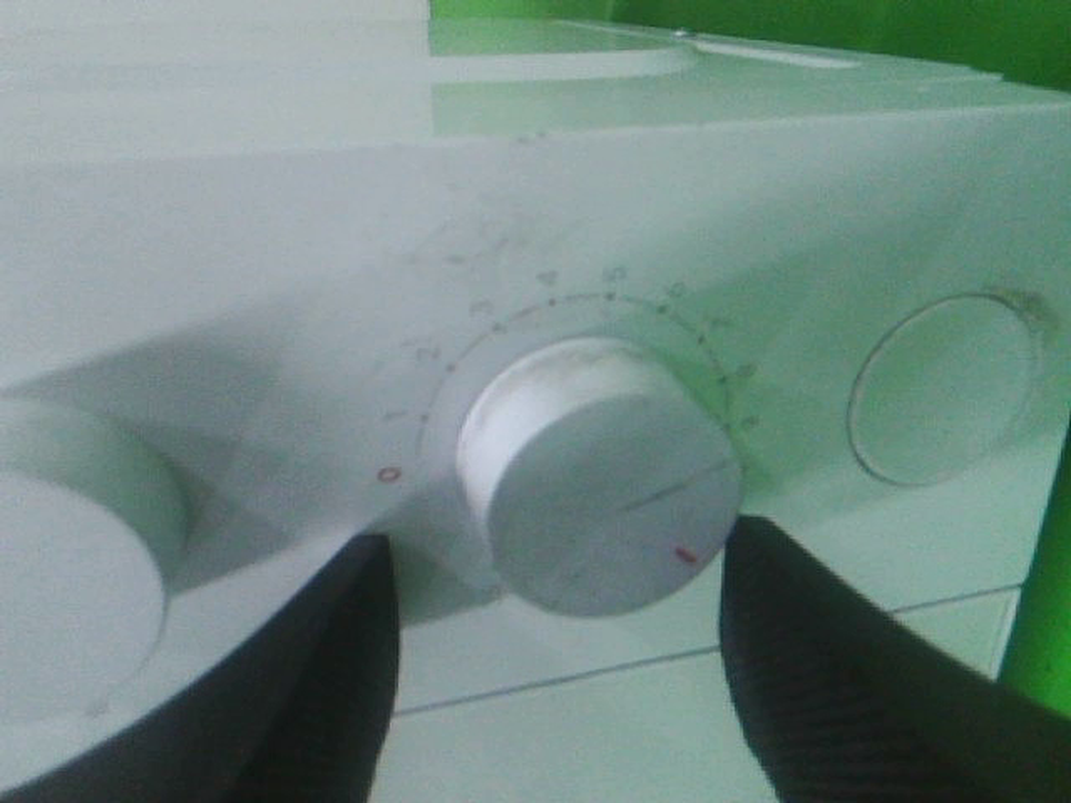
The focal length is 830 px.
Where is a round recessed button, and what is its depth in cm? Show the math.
Pixel: (946, 390)
Opposite edges: (853, 450), (1028, 331)
Size in pixels = √((1028 − 853)² + (450 − 331)²) = 212 px
Actual size ≈ 3.3 cm
Distance = focal length × actual size ÷ size in pixels = 830 × 3.3 ÷ 212 = 12.9 cm
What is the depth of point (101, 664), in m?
0.101
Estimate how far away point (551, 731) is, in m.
0.148
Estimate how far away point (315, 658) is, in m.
0.082
